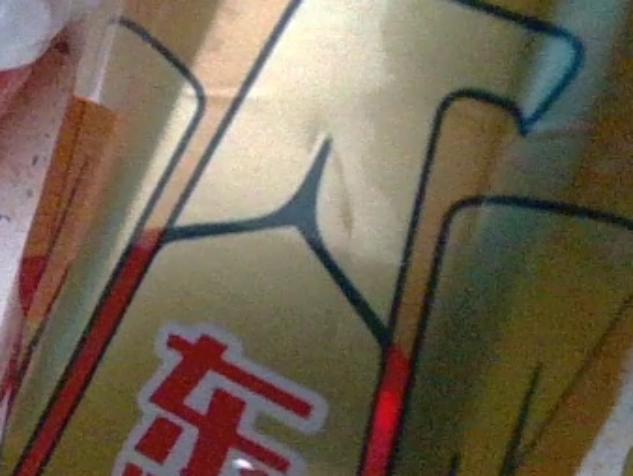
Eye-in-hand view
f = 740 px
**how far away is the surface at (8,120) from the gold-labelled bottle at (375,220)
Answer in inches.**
Measured in 3D, the distance from the gold-labelled bottle at (375,220) to the surface at (8,120) is 4.0 in.

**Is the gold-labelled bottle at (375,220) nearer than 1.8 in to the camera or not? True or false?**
False

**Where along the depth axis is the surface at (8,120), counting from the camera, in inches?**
The distance from the camera to the surface at (8,120) is 5.3 in.

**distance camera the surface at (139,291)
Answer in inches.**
In camera coordinates, the surface at (139,291) has a depth of 2.6 in.

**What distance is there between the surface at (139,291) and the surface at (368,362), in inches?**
Between the surface at (139,291) and the surface at (368,362), the distance is 0.8 in.

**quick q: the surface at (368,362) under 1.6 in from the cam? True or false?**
False

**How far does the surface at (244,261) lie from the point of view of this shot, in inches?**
Looking through the camera, the surface at (244,261) is about 2.4 in away.

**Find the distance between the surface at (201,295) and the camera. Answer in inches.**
The surface at (201,295) sits 2.5 in from the camera.

